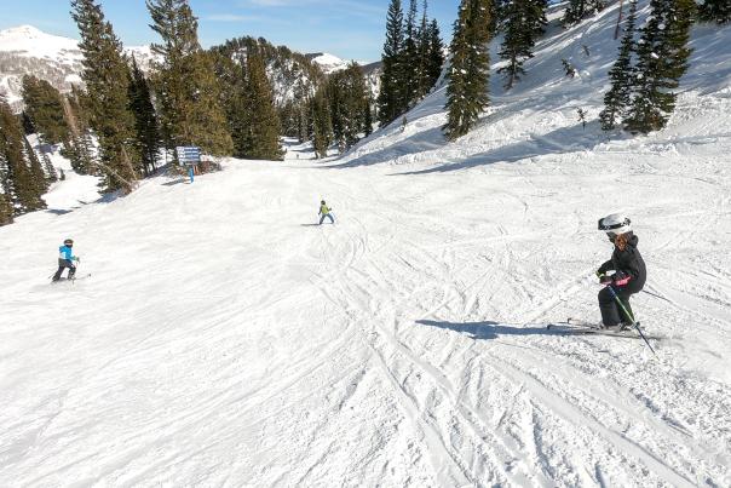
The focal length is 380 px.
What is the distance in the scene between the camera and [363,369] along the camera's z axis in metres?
6.91

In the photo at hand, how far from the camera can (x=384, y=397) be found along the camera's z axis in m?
6.06

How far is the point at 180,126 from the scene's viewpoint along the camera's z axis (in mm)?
31297

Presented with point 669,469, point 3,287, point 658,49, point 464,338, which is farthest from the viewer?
point 658,49

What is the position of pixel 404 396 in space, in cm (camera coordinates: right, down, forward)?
(62, 239, 603)

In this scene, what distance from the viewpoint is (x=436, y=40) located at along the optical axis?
195 ft

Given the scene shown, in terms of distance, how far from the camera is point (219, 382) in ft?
22.9

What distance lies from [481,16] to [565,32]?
23244 mm

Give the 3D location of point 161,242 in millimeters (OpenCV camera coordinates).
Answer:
(-9629, -57, 18156)

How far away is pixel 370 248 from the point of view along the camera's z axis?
46.7 feet

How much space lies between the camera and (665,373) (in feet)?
19.0

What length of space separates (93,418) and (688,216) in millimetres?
17069

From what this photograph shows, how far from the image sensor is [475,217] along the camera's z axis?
637 inches

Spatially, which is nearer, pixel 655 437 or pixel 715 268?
pixel 655 437

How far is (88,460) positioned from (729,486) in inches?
304

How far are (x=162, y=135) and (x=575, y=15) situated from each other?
51816 millimetres

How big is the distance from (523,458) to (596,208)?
13405 millimetres

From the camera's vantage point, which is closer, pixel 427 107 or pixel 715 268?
pixel 715 268

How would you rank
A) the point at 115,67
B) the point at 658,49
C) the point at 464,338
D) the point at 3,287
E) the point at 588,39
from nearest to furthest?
the point at 464,338 → the point at 3,287 → the point at 658,49 → the point at 115,67 → the point at 588,39

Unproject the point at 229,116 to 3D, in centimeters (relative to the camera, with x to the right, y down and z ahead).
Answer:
(-1832, -1710, 5175)

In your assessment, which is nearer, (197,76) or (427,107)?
(197,76)

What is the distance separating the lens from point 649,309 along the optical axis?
306 inches

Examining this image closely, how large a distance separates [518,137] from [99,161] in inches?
1333
